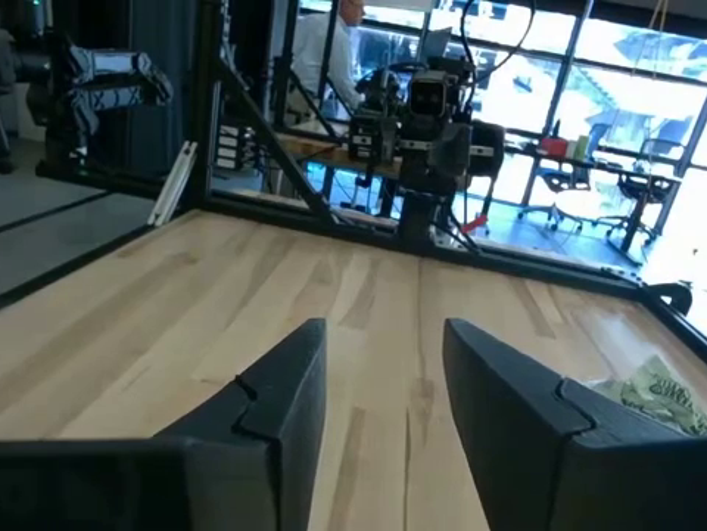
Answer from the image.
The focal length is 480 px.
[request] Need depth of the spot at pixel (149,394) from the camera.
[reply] 34.8 centimeters
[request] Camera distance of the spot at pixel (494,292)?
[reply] 67.3 centimeters
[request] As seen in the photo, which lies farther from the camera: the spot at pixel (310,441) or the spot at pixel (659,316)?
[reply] the spot at pixel (659,316)
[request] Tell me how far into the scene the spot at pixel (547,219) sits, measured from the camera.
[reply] 446.9 centimeters
